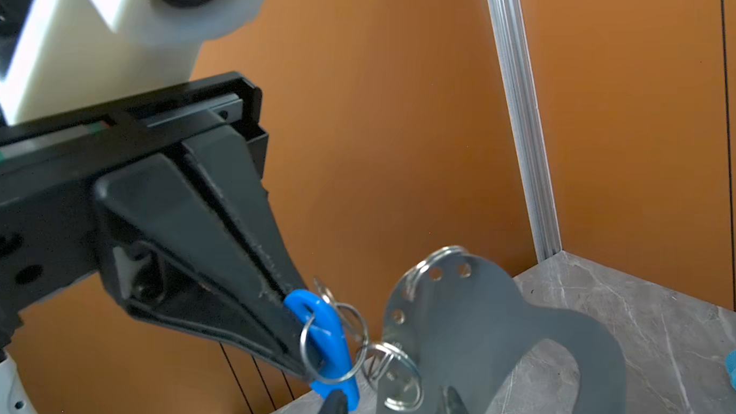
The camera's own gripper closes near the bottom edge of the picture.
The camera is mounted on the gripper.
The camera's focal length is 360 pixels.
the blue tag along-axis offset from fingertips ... 24 millimeters.
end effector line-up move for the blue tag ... Left 25 millimeters and up 10 millimeters.
